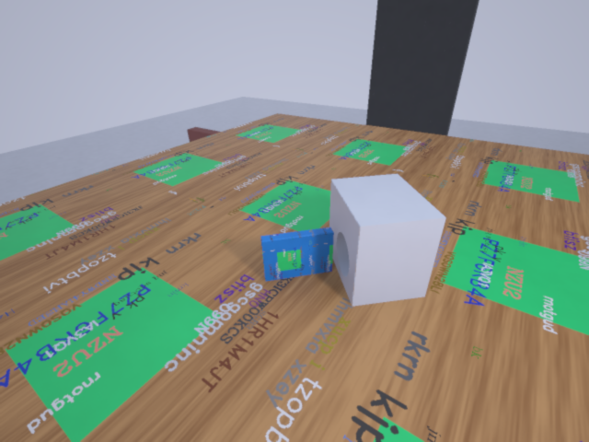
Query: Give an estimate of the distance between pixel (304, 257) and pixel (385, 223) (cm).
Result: 9.2 cm
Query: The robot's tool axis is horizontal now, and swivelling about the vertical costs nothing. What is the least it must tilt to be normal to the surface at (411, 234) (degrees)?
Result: 0 degrees
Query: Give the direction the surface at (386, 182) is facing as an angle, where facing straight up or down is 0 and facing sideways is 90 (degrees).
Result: 0 degrees
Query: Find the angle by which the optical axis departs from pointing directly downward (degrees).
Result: 59 degrees
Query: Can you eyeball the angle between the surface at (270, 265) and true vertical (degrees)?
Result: 0 degrees
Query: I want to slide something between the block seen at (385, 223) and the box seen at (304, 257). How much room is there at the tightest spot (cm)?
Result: 0.6 cm
